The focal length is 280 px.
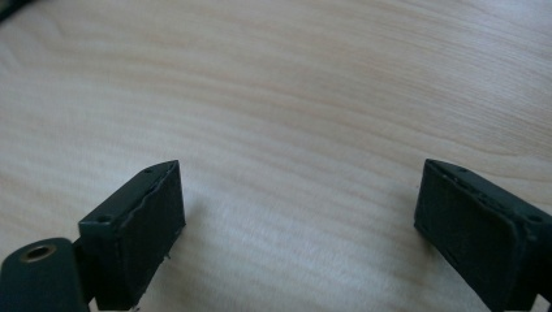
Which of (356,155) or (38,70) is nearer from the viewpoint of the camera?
(356,155)

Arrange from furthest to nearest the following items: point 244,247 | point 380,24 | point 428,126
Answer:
point 380,24
point 428,126
point 244,247

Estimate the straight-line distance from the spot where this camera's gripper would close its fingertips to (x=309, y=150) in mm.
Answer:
10

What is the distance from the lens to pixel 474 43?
142 mm

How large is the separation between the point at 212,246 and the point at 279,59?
0.303ft

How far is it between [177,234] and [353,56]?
0.113 m

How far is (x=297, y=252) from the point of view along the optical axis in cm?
9.6

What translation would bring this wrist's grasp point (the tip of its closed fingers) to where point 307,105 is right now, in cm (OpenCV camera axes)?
(0.6, -2.9, 1.3)

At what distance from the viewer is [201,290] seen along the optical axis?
0.300 ft

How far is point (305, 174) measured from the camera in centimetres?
11.0

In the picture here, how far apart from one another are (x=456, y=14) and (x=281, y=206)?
14.3cm

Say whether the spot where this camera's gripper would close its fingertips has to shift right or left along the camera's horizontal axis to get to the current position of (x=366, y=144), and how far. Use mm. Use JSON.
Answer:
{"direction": "right", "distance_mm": 28}

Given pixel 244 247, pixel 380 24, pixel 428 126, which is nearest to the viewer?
pixel 244 247

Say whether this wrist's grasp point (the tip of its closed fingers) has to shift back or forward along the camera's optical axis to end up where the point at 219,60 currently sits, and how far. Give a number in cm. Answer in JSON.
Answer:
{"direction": "forward", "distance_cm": 2.7}

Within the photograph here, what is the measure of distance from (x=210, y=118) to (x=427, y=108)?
0.095 m

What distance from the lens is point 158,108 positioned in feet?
0.415

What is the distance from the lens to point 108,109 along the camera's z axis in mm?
127

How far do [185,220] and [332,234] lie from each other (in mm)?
53

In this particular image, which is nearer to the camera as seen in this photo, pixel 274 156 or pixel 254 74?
pixel 274 156

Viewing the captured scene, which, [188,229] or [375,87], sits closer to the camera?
[188,229]

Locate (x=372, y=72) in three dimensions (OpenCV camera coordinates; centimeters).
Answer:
(4.6, -4.0, 13.4)

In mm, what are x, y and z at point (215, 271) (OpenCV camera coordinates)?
(-20, 39, 94)

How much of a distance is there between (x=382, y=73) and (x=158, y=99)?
0.105 m

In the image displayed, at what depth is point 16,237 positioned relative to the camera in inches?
3.98

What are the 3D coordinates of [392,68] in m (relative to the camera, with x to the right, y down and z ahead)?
(0.056, -0.042, 0.135)

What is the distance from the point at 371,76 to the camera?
0.133 metres

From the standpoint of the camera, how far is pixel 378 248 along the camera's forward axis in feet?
0.317
